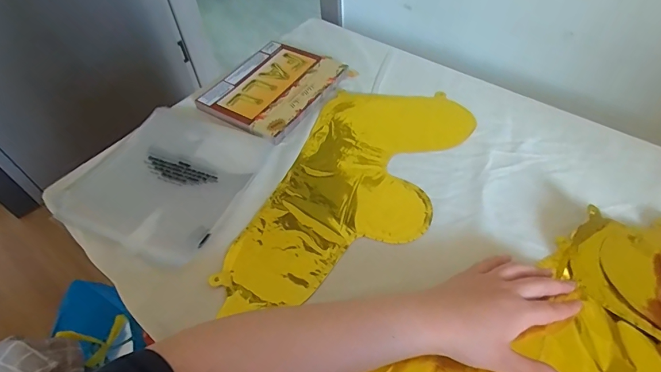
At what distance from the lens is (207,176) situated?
536mm

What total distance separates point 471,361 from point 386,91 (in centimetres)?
43.0

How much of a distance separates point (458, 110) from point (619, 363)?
1.228 feet

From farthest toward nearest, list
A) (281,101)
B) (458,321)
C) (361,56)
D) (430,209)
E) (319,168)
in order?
(361,56), (281,101), (319,168), (430,209), (458,321)

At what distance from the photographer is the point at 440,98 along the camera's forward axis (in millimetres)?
628

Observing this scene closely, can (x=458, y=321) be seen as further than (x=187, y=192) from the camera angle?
No

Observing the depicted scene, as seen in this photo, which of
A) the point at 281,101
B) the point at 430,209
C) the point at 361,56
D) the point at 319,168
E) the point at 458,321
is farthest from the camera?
the point at 361,56

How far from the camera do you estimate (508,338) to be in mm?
353

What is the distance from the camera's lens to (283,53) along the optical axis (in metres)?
0.70

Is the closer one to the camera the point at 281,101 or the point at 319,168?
the point at 319,168

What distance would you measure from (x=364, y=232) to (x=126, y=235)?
0.942 ft

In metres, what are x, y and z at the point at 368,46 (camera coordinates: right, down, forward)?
(0.071, -0.260, 0.743)

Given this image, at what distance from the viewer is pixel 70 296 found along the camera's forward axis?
95.3 cm

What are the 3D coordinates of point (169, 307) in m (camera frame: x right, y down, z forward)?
(-0.175, 0.132, 0.432)

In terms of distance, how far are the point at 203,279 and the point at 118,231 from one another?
0.440ft

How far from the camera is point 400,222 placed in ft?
1.55

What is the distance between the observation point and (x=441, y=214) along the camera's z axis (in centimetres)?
47.9

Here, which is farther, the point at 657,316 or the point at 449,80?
the point at 449,80

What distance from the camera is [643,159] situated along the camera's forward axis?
1.670 ft

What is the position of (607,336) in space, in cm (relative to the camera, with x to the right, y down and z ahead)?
(26.4, 14.3, 37.8)

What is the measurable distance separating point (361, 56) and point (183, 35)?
4.572 ft

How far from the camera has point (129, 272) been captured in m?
0.45

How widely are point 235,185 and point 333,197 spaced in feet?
0.43
